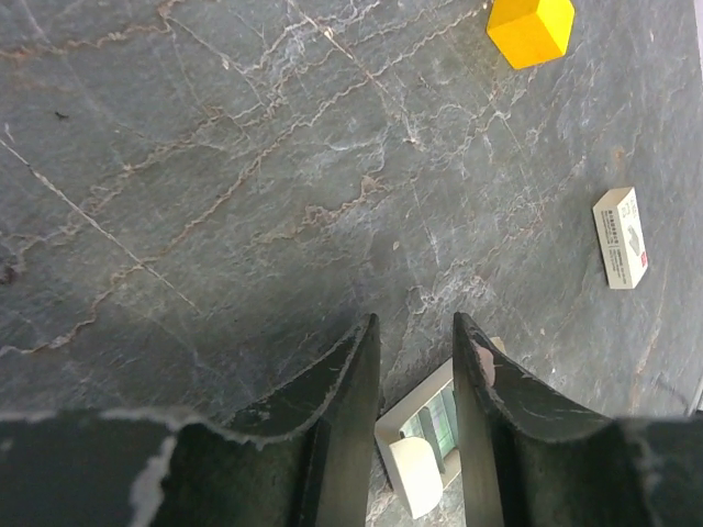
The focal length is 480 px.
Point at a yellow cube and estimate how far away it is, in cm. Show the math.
Position in the image: (531, 22)
Opposite edges: (489, 34), (569, 34)
Span in the image = 569 − 489 = 80 px
True span ≈ 3.3 cm
Distance from the camera = focal length × true span ÷ span in the image = 480 × 3.3 ÷ 80 = 19.8 cm
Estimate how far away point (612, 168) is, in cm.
30.3
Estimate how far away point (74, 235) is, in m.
0.10
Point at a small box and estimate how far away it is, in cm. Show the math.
Position in the image: (615, 209)
Opposite edges: (611, 190), (631, 287)
Span in the image = √((631 − 611)² + (287 − 190)²) = 99 px
True span ≈ 6.0 cm
Distance from the camera = focal length × true span ÷ span in the image = 480 × 6.0 ÷ 99 = 29.1 cm
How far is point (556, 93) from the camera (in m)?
0.25
